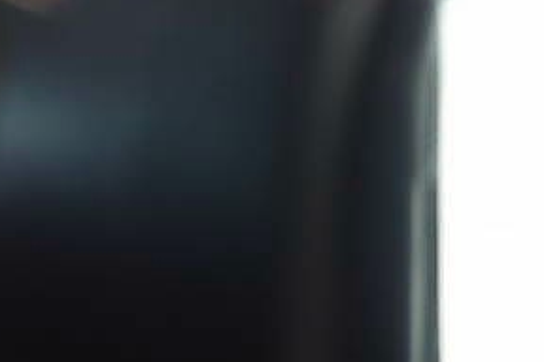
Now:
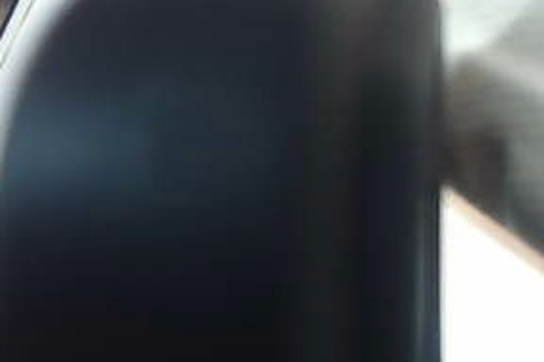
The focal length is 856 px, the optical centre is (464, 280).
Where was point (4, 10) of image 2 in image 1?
out of view
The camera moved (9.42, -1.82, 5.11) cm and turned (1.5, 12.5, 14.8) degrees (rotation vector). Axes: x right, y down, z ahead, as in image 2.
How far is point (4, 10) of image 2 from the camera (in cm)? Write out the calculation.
Match in image 1: out of view, so can't triangulate
Depth by eye ≈ 51.6 cm
